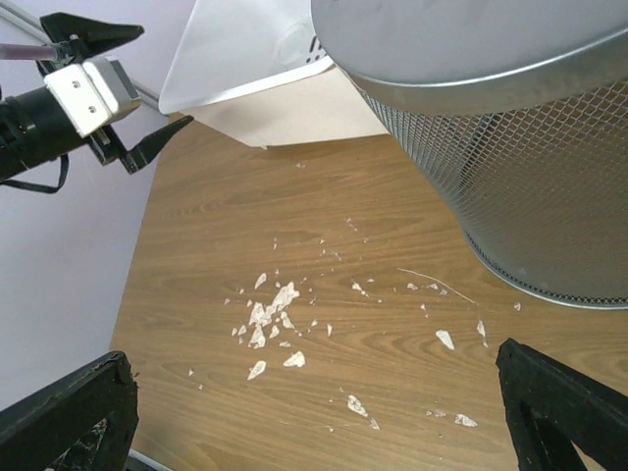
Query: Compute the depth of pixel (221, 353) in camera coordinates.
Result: about 54.6 cm
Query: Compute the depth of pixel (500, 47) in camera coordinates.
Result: about 10.8 cm
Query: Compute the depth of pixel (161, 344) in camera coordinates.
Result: about 64.7 cm
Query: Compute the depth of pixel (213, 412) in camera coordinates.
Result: about 51.9 cm
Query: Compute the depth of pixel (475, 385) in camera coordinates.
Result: about 33.0 cm
